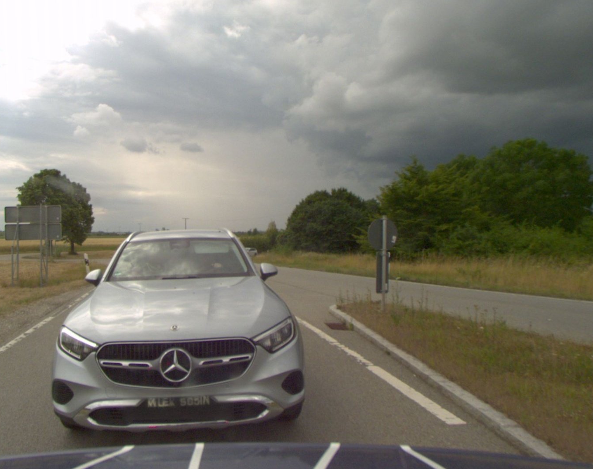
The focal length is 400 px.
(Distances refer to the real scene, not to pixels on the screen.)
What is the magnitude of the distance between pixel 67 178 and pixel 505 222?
115 ft

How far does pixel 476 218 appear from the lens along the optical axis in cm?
2700

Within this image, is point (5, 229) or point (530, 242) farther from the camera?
point (530, 242)

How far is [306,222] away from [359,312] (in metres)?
35.8

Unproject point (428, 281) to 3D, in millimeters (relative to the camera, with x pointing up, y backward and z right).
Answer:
(-1722, -16118, 4477)

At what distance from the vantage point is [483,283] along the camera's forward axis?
1647 centimetres

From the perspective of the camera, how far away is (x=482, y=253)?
78.2ft

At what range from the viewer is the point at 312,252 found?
3903cm

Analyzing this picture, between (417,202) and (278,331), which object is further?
(417,202)

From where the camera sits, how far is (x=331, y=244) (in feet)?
140

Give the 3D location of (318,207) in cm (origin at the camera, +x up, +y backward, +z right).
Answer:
(280, -4400, 172)

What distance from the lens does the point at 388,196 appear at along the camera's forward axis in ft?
86.6

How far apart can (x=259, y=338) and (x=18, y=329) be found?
6.31 m

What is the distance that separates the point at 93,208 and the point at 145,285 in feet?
143

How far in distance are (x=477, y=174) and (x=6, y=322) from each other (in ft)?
99.8

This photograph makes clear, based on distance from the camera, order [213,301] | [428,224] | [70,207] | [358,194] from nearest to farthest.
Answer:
[213,301] < [428,224] < [70,207] < [358,194]

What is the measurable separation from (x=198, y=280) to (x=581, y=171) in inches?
1228

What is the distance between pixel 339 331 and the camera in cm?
714

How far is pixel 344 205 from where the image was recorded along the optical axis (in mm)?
43945

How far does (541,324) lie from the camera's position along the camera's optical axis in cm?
871

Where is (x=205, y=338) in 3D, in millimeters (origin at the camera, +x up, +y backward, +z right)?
(-697, -2602, -630)

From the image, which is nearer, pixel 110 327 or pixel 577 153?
pixel 110 327

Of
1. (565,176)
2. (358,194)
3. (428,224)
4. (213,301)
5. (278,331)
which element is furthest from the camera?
(358,194)
